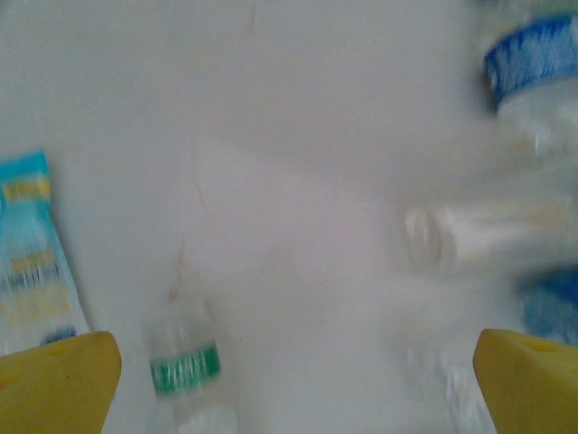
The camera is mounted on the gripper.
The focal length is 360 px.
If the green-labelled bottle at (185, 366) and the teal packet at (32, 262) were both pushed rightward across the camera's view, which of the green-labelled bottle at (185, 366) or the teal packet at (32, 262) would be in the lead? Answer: The green-labelled bottle
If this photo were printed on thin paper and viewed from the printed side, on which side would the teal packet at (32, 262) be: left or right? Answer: Left
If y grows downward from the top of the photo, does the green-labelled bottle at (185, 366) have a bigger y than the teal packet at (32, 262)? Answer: Yes
